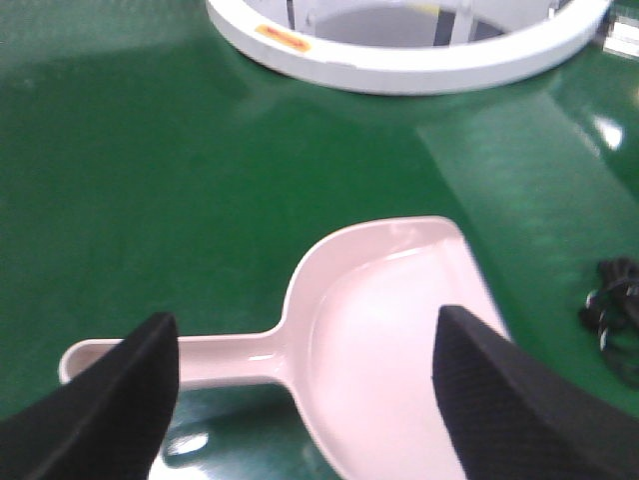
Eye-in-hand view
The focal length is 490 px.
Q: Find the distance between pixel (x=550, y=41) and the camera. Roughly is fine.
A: 0.56 m.
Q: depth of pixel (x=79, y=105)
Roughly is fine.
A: 0.57 m.
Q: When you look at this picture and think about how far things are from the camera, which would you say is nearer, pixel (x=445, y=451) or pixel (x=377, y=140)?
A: Pixel (x=445, y=451).
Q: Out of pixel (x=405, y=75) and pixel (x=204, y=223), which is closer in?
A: Pixel (x=204, y=223).
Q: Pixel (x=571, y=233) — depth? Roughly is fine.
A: 0.43 m.
